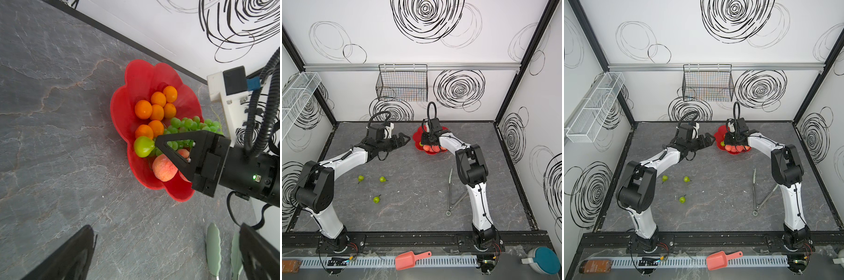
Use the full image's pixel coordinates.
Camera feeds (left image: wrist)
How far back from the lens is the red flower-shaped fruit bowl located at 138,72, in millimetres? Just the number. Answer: 283
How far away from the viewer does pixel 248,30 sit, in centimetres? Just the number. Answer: 38.7
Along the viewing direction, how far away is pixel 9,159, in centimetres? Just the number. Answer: 19.6
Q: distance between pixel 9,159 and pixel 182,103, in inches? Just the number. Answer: 12.3
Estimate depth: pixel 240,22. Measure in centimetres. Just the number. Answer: 36.4
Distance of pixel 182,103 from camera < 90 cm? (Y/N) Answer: Y
